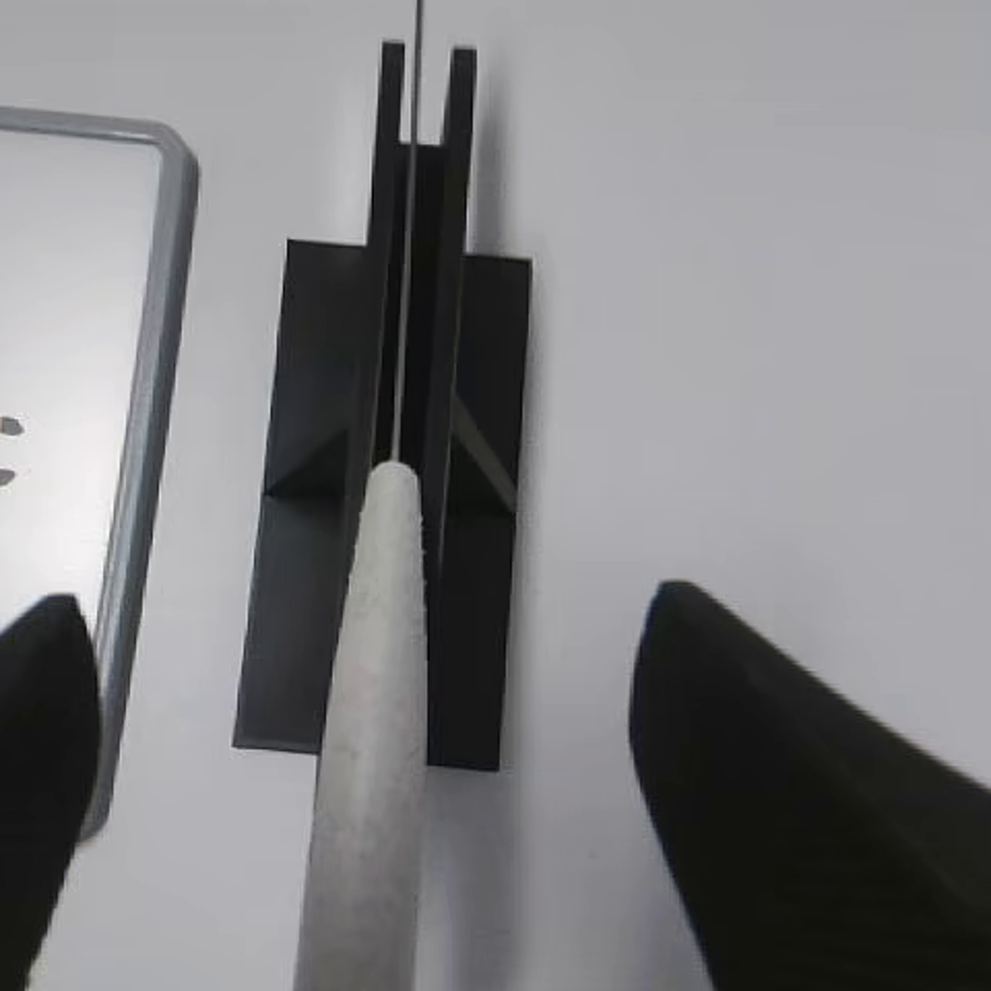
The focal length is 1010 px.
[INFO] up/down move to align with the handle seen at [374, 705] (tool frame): 3.3 cm down
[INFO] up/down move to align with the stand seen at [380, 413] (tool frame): 0.2 cm up
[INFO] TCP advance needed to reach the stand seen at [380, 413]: 7.7 cm
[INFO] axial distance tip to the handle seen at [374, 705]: 3.5 cm
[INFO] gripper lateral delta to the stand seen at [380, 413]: 0.3 cm to the right
